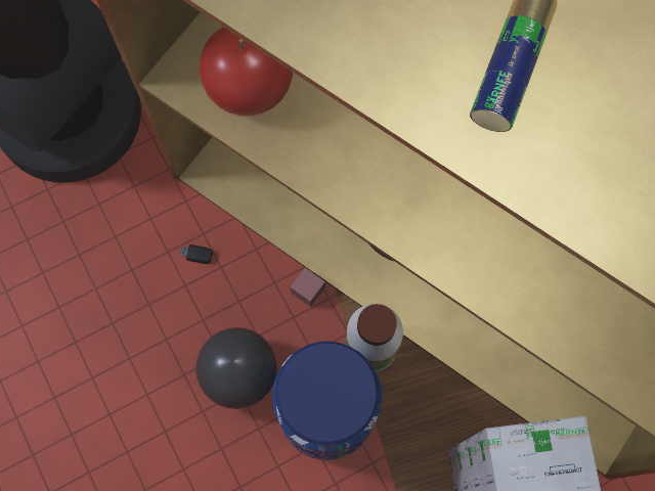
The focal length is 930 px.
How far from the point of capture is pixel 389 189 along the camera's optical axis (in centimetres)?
64.2

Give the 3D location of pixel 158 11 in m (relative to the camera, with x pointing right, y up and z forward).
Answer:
(-0.114, 0.157, 0.625)

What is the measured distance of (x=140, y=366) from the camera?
0.803 metres

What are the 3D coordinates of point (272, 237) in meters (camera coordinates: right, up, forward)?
(-0.049, 0.007, 0.830)

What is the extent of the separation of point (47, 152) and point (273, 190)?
0.665ft

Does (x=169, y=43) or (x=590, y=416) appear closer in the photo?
(x=169, y=43)

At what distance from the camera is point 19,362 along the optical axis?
80.4 cm

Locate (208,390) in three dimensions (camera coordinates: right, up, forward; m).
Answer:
(-0.096, -0.116, 0.748)

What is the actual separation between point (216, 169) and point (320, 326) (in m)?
0.174

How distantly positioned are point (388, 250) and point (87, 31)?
1.001 ft

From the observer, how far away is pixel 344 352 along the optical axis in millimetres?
677

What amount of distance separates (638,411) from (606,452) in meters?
0.193

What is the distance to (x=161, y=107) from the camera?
722 mm

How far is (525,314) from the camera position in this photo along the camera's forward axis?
24.30 inches

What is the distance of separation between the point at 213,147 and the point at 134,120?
75 millimetres

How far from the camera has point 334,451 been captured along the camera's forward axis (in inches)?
27.01

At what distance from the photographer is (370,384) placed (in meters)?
0.671

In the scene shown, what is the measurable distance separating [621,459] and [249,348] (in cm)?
31.4

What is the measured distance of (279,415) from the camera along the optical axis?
0.681 metres
